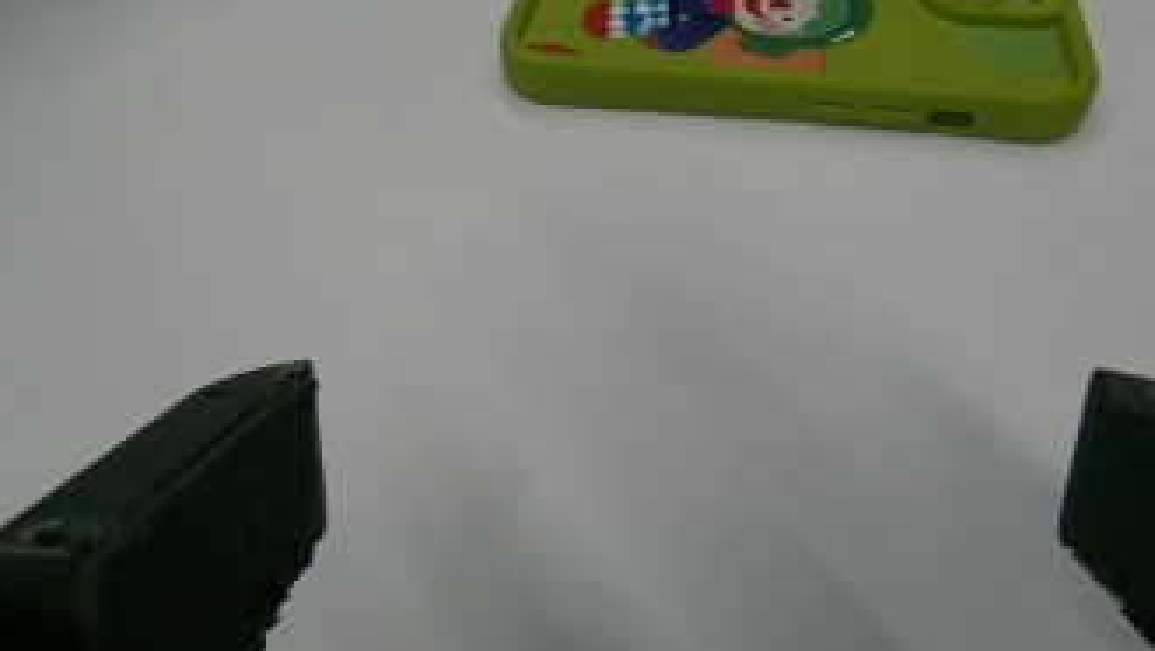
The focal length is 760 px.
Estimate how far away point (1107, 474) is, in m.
0.083
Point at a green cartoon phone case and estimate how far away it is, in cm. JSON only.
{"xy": [887, 29], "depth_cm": 19.9}
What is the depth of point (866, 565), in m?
0.129
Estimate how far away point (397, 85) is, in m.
0.215
